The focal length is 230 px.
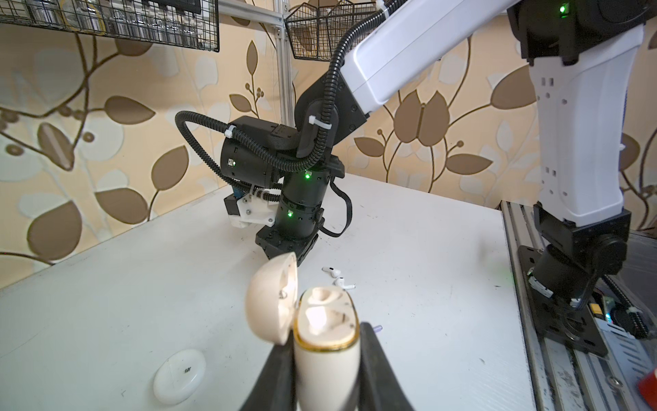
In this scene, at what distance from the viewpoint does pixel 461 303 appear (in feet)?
1.12

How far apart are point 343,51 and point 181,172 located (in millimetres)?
530

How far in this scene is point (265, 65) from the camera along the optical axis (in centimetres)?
72.1

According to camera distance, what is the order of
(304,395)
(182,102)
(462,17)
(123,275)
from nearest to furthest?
(304,395)
(462,17)
(123,275)
(182,102)

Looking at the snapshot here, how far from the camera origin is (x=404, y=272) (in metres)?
0.39

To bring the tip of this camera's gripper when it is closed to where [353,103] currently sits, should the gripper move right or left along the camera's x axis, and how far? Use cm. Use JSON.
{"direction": "right", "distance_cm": 2.5}

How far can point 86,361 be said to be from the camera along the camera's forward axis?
27.0cm

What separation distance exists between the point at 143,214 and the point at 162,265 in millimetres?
201

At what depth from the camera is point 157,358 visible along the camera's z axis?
27.4 centimetres

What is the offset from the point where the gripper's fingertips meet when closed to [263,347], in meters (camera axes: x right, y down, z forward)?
(-0.080, 0.116, 0.191)

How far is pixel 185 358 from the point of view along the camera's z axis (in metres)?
0.27

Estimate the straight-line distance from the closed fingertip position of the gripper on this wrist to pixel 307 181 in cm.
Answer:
19.9

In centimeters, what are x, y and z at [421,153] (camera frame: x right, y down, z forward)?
(27.7, -14.1, 67.9)

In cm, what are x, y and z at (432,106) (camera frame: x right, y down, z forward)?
(28.2, -25.0, 62.0)

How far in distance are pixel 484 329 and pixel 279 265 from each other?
349 mm

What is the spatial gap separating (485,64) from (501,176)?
0.26 meters

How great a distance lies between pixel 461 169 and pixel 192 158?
72.6cm

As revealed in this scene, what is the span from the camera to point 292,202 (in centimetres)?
29.6

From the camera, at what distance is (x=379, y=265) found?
15.95 inches

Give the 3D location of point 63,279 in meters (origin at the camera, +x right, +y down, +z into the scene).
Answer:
(-0.432, 0.114, 0.374)

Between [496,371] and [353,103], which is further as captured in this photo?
[496,371]

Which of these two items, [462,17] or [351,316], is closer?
[351,316]

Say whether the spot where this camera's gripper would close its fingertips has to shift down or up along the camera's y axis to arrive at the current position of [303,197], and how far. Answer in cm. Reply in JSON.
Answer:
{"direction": "up", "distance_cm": 5.9}

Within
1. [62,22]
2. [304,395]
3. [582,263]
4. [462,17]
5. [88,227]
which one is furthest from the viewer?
[88,227]

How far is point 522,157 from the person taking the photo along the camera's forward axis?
0.56 m

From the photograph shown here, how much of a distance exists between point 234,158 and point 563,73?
1.168 ft

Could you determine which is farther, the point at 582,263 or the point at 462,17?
the point at 582,263
